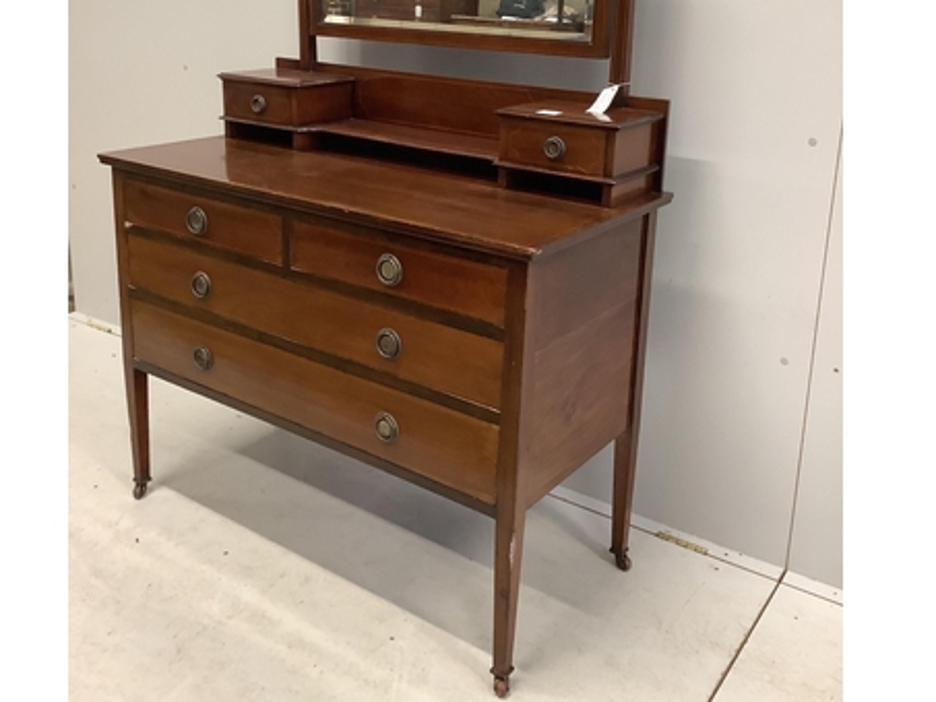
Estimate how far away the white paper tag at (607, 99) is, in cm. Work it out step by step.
Edges: (619, 82), (593, 115)
Actual size ~ 8.0 cm
Size in pixels = sqrt((619 - 593)**2 + (115 - 82)**2) = 42 px
Focal length ~ 920 px
Depth = focal length * actual size / size in pixels = 920 * 8.0 / 42 = 175.2 cm
